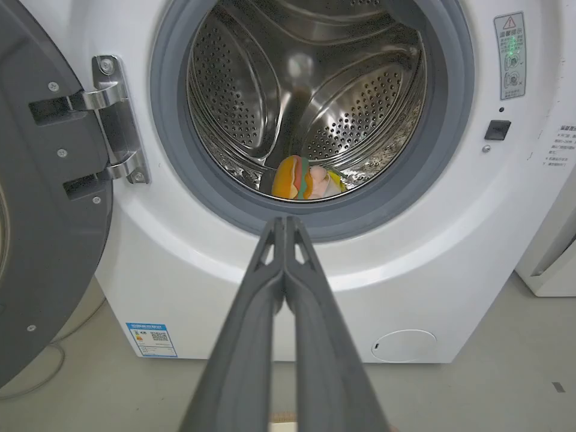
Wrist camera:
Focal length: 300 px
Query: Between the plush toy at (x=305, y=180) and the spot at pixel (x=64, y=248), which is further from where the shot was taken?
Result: My answer is the plush toy at (x=305, y=180).
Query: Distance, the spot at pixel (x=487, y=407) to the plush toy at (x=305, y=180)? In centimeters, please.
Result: 53.3 cm
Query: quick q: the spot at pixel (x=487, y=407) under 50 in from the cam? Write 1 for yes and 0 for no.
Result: 1
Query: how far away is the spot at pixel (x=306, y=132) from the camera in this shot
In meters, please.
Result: The depth is 0.720 m.
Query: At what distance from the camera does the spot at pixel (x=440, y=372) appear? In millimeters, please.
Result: 579 mm from the camera.
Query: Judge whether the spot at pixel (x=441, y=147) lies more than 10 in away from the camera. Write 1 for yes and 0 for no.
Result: 1
